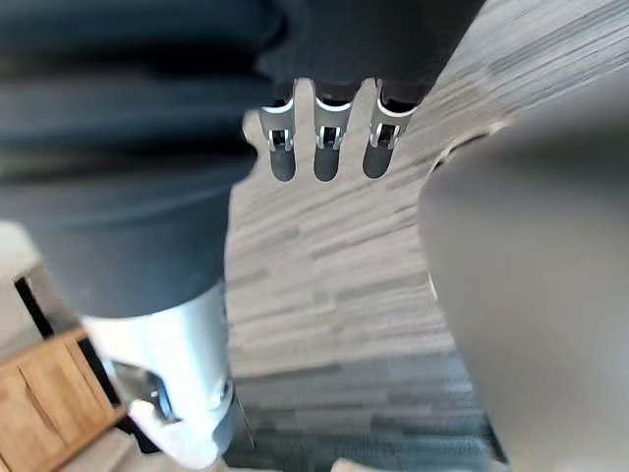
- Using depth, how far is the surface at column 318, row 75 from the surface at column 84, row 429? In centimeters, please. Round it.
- 144 centimeters.
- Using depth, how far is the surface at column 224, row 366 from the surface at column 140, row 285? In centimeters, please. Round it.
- 5 centimeters.
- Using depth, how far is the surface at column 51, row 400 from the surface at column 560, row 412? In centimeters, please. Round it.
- 139 centimeters.
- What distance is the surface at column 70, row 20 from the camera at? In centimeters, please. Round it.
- 4 centimeters.
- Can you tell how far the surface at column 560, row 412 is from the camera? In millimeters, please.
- 186 millimeters.
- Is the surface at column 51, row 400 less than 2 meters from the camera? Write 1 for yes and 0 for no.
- 1
